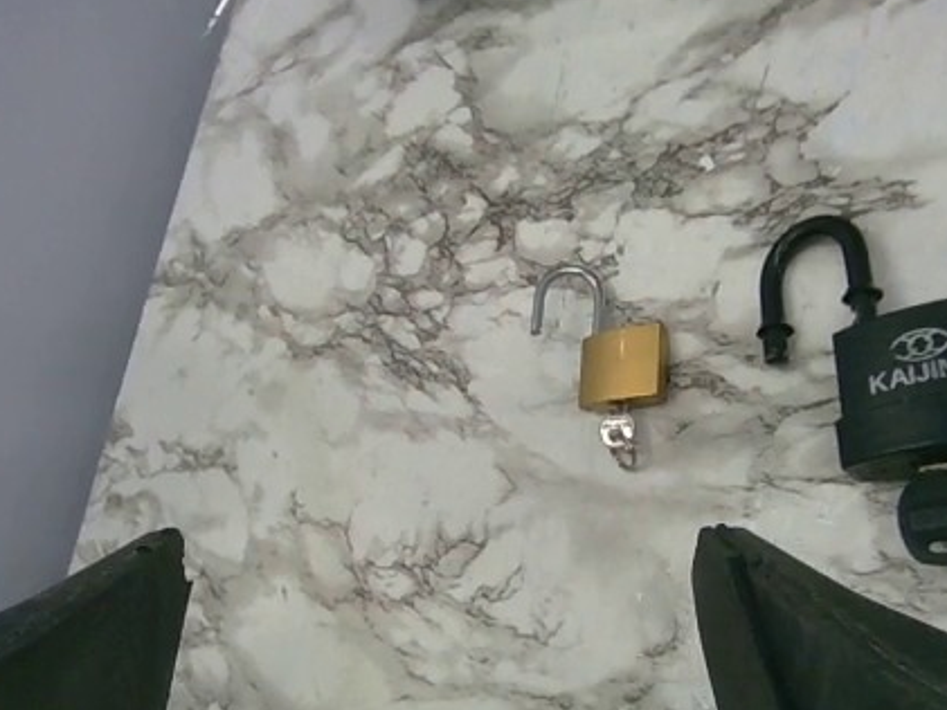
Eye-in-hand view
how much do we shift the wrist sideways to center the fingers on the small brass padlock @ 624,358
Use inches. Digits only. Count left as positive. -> -2.5
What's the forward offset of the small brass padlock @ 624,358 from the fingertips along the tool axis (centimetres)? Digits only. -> 17.1
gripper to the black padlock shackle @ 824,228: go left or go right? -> right
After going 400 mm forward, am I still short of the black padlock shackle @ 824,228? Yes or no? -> No
